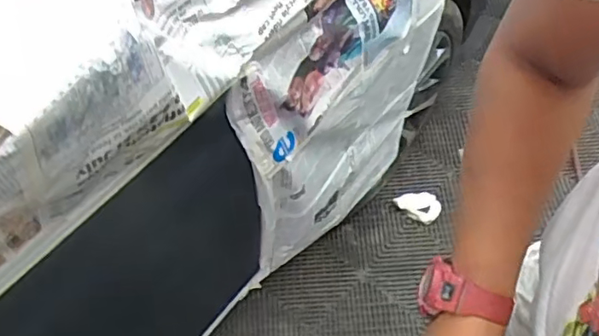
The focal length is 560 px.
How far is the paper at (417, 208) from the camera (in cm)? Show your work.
Edges: (393, 198), (438, 217)
Physical size ≈ 13.6 cm
Apparent size = √((438 − 393)² + (217 − 198)²) = 49 px
Distance = focal length × physical size / apparent size = 560 × 13.6 / 49 = 155.4 cm
